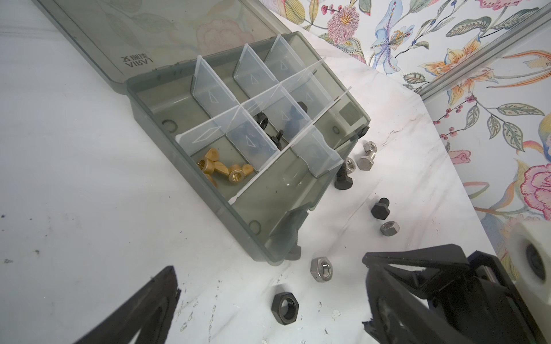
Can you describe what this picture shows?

A black gripper is over a pale tabletop with an open compartment box holding brass-colored and black hardware, and loose silver and black nuts and bolts lie beside it.

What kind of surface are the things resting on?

A white, marble-look tabletop

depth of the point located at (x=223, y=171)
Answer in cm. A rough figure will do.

21

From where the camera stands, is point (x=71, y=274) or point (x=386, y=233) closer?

point (x=71, y=274)

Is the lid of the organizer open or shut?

The lid of the organizer is open.

